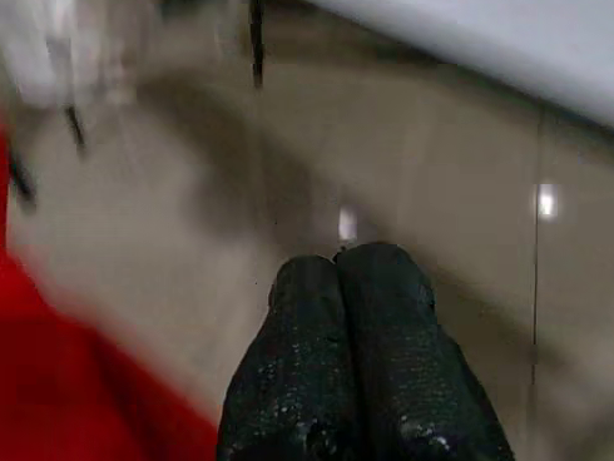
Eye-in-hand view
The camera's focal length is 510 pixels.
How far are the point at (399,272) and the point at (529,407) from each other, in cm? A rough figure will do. 89 cm
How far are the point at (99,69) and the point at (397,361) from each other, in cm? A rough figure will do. 40 cm
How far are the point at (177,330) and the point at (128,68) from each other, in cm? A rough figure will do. 61 cm
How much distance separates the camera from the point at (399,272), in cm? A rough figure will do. 8 cm
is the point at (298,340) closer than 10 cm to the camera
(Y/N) Y
